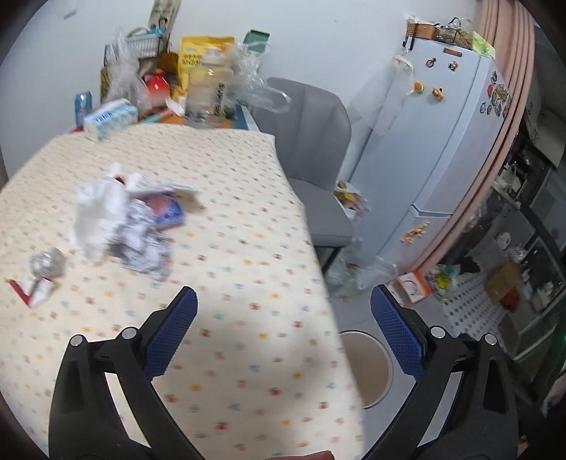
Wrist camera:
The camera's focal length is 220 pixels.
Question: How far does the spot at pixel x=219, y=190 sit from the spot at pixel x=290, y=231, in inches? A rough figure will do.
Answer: 5in.

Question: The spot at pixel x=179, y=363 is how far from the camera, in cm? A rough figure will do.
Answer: 14cm.

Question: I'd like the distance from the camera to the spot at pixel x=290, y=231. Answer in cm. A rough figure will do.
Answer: 31cm.

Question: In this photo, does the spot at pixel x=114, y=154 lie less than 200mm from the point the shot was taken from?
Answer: No.

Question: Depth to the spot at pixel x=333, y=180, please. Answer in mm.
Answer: 1034mm.

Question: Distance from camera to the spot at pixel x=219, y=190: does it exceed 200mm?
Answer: Yes.

